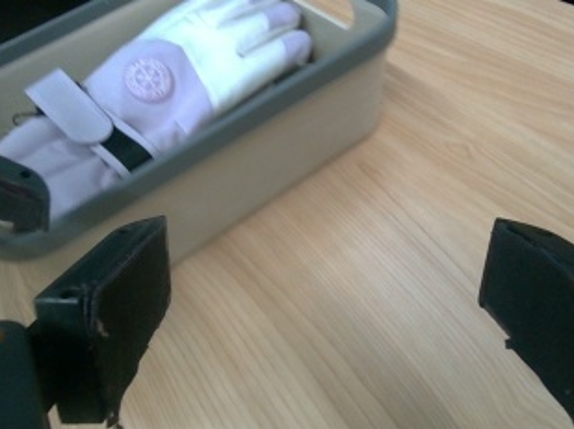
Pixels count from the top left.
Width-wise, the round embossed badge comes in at 28mm.
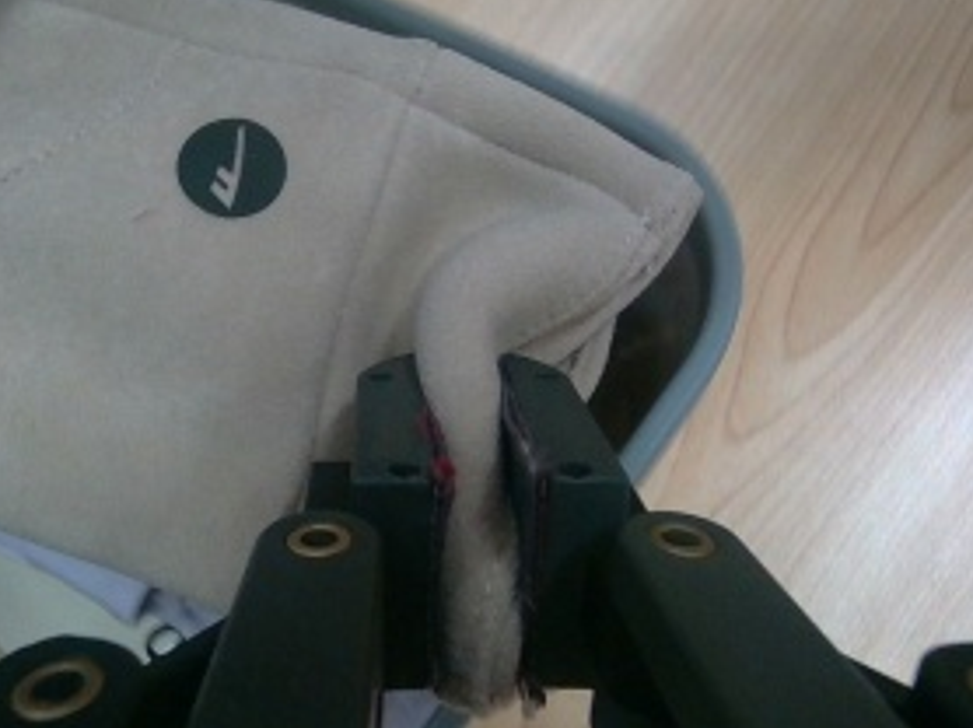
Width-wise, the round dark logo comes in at 19mm.
